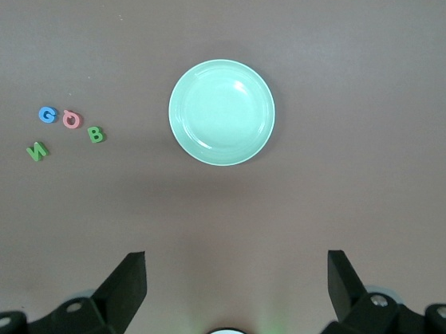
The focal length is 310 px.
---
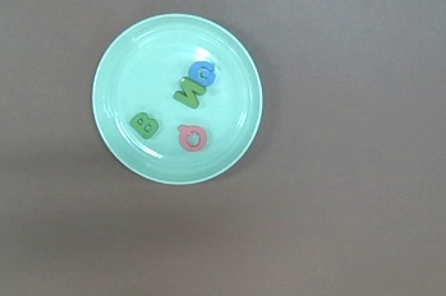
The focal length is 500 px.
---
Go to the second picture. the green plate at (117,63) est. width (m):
0.198
